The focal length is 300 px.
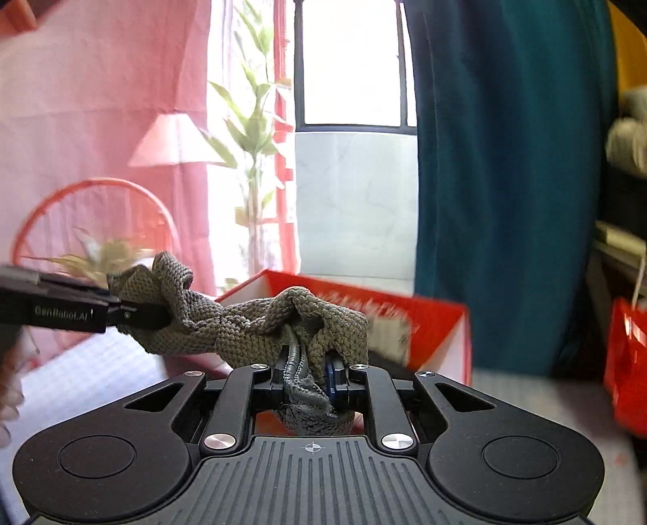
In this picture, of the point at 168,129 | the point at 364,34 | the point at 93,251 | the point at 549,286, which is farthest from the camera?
the point at 364,34

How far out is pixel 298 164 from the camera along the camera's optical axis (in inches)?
75.73

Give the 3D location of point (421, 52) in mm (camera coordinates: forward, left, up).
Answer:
(315, -160, 329)

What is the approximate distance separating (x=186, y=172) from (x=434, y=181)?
544 millimetres

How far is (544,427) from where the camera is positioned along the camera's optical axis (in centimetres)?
5.0

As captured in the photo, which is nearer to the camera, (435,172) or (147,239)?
(435,172)

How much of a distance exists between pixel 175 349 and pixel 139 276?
0.205ft

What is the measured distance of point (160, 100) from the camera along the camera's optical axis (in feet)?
1.687

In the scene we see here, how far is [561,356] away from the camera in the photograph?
1.162 feet

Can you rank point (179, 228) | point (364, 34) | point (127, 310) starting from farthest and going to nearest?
point (364, 34) → point (179, 228) → point (127, 310)

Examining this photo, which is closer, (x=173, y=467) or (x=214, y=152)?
(x=173, y=467)

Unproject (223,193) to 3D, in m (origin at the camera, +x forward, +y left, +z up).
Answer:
(0.762, 0.230, 0.239)

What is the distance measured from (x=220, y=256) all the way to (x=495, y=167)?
27.33 inches

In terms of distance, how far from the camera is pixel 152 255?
0.615 m

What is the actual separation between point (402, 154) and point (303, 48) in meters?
1.048

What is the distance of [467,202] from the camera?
1.226 ft

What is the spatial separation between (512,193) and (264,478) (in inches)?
16.65

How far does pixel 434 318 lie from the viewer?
369mm

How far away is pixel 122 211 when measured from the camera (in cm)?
52.2

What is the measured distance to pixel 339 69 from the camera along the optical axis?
5.530ft

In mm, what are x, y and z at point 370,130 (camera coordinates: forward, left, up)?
(1792, -402, 1008)

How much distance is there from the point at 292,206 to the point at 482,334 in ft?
2.569

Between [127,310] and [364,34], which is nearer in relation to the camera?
[127,310]
